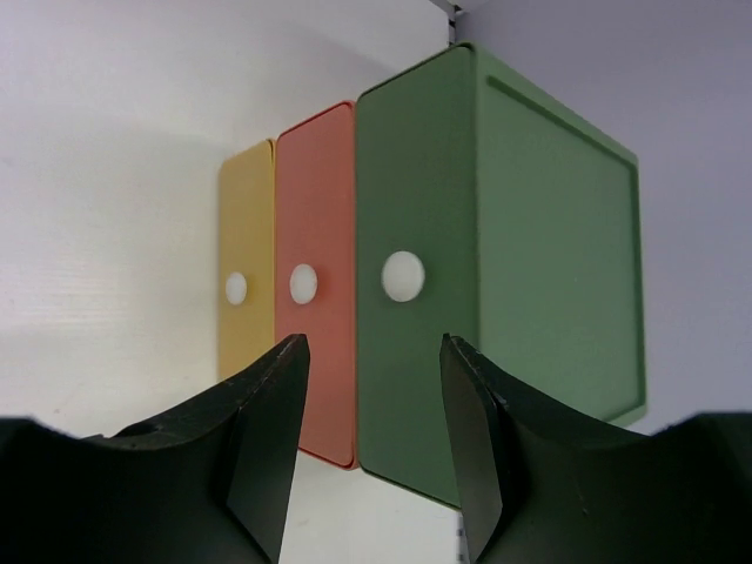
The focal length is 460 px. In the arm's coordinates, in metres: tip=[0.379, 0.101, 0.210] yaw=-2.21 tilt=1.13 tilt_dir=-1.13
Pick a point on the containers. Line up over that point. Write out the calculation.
Containers: pixel (494, 235)
Spot straight below the gripper: (151, 330)
Gap right in the image ≈ 0.060 m
Gap up in the image ≈ 0.042 m
Image right, in the arm's axes = (cos(yaw), sin(yaw)) = (cos(-2.21), sin(-2.21)) = (-0.597, -0.803)
Image up, in the arm's axes = (-sin(yaw), cos(yaw)) = (0.803, -0.597)
Move = gap right × image right + gap up × image up = 0.060 × (-0.597, -0.803) + 0.042 × (0.803, -0.597) = (-0.002, -0.073) m
Goal = tip + move = (0.379, 0.101) + (-0.002, -0.073) = (0.377, 0.028) m
Distance to move = √((-0.002)² + (-0.073)²) = 0.073 m
Lined up before moving (within 0.02 m)? 0.073 ≥ 0.02, so no
